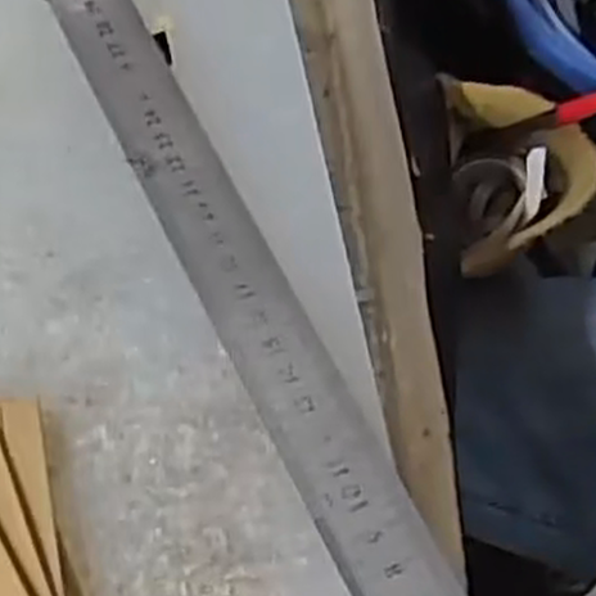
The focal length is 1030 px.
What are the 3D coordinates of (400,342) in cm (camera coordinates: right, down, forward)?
(3.1, 1.4, 31.6)

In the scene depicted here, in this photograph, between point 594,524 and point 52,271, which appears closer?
point 52,271

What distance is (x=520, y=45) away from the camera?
1.745ft

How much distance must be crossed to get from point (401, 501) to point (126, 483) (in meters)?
0.073

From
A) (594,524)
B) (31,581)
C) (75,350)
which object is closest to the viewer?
(31,581)

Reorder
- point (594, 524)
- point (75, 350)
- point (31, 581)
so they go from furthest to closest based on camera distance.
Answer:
point (594, 524), point (75, 350), point (31, 581)

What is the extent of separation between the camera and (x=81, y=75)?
0.336 m

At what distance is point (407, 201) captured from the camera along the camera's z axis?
349mm

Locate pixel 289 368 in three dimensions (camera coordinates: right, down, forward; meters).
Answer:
(-0.002, 0.020, 0.285)

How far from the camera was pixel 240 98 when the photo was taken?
33.5 centimetres

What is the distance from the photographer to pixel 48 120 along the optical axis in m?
0.331

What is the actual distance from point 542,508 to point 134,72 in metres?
0.262

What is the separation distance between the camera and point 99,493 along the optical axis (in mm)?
269

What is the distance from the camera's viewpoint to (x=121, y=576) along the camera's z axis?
0.258 m

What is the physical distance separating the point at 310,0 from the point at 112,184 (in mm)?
114

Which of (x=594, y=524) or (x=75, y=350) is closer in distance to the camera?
(x=75, y=350)

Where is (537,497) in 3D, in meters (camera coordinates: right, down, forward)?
(0.107, 0.090, 0.456)

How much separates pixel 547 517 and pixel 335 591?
0.755 feet

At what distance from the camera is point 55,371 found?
28.8 cm

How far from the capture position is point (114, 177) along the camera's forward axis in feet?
1.047

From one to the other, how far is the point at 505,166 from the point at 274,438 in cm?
23.4

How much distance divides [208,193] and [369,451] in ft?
0.315

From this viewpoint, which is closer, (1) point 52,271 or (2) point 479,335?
(1) point 52,271
